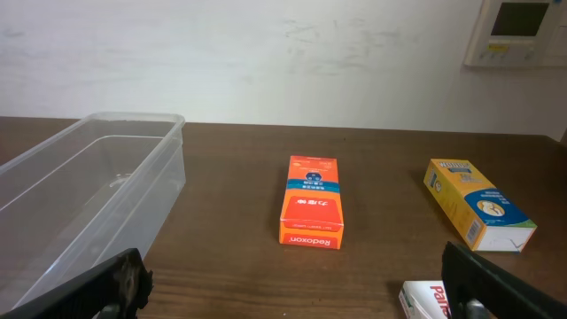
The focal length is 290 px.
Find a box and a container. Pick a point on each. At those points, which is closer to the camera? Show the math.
Box: at (494, 227), depth: about 30.4 cm
Container: at (91, 186), depth: about 38.8 cm
Compare the depths: 30.4 < 38.8
Closer: box
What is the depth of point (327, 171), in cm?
39.4
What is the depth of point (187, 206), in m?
0.38
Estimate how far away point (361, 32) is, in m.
0.53
